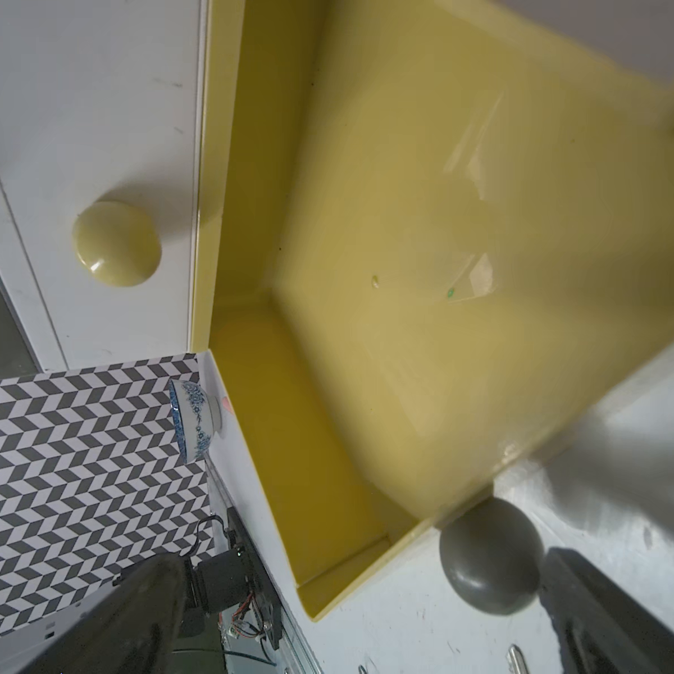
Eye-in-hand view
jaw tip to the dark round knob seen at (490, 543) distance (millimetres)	39
